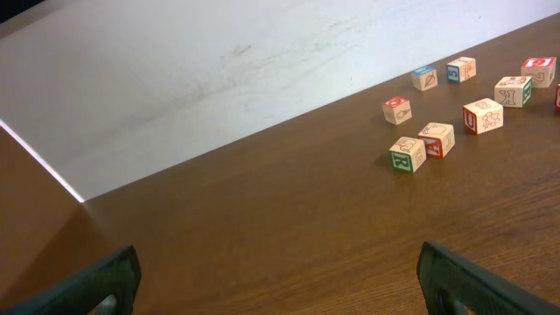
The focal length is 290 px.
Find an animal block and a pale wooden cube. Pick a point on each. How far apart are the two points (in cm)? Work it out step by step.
Animal block: pixel (539, 66), depth ~ 37.2 cm
Pale wooden cube: pixel (436, 135), depth ~ 34.0 cm
Gap in the image plane ~ 18.1 cm
Depth gap = 37.2 - 34.0 = 3.2 cm
Total distance = sqrt(gap in the image plane**2 + depth gap**2) = sqrt(18.1**2 + 3.2**2) = 18.4 cm
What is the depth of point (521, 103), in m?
0.363
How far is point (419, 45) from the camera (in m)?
0.560
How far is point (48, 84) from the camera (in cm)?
55.3
